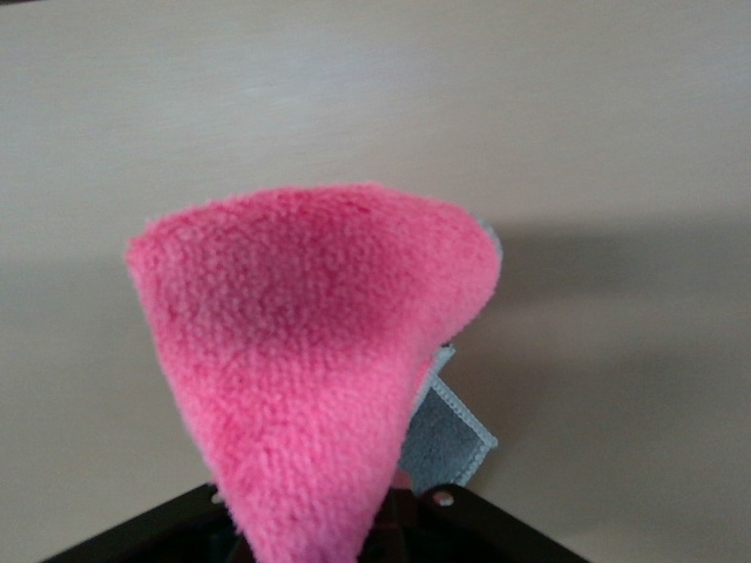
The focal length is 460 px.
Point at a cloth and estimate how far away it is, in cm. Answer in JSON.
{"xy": [311, 352], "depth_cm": 8.7}
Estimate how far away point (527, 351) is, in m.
0.189
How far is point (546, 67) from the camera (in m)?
0.164
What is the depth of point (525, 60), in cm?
16.4
